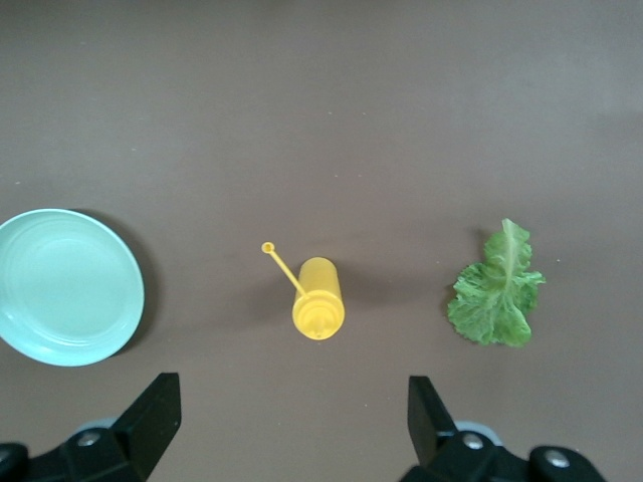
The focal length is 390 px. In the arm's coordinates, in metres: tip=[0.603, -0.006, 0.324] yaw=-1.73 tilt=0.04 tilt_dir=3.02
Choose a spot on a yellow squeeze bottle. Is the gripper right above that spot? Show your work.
Yellow squeeze bottle: at (317, 308)
Where the gripper would land: (312, 250)
Offset right in the image: about 0.007 m
Offset up in the image: about -0.026 m
Image right, in the arm's axes = (cos(yaw), sin(yaw)) = (cos(-1.73), sin(-1.73)) = (-0.159, -0.987)
Image up, in the arm's axes = (-sin(yaw), cos(yaw)) = (0.987, -0.159)
Move = offset right * image right + offset up * image up = 0.007 * (-0.159, -0.987) + (-0.026) * (0.987, -0.159) = (-0.027, -0.003) m
Target = tip + move = (0.603, -0.006) + (-0.027, -0.003) = (0.576, -0.009) m
Distance to move = sqrt((-0.027)^2 + (-0.003)^2) = 0.027 m
Lined up (within 0.02 m)? 0.027 >= 0.02, so no
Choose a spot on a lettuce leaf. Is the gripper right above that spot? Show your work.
Lettuce leaf: at (496, 290)
Where the gripper would land: (312, 250)
Offset right in the image: about 0.227 m
Offset up in the image: about -0.050 m
Image right, in the arm's axes = (cos(yaw), sin(yaw)) = (cos(-1.73), sin(-1.73)) = (-0.159, -0.987)
Image up, in the arm's axes = (-sin(yaw), cos(yaw)) = (0.987, -0.159)
Move = offset right * image right + offset up * image up = 0.227 * (-0.159, -0.987) + (-0.050) * (0.987, -0.159) = (-0.085, -0.216) m
Target = tip + move = (0.603, -0.006) + (-0.085, -0.216) = (0.518, -0.222) m
Distance to move = sqrt((-0.085)^2 + (-0.216)^2) = 0.232 m
Lined up (within 0.02 m)? 0.232 >= 0.02, so no
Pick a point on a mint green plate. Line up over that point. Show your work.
Mint green plate: at (72, 295)
Where the gripper would land: (312, 250)
Offset right in the image: about -0.304 m
Offset up in the image: about -0.053 m
Image right, in the arm's axes = (cos(yaw), sin(yaw)) = (cos(-1.73), sin(-1.73)) = (-0.159, -0.987)
Image up, in the arm's axes = (-sin(yaw), cos(yaw)) = (0.987, -0.159)
Move = offset right * image right + offset up * image up = -0.304 * (-0.159, -0.987) + (-0.053) * (0.987, -0.159) = (-0.004, 0.308) m
Target = tip + move = (0.603, -0.006) + (-0.004, 0.308) = (0.599, 0.302) m
Distance to move = sqrt((-0.004)^2 + 0.308^2) = 0.308 m
Lined up before the move (within 0.02 m)? 0.308 >= 0.02, so no
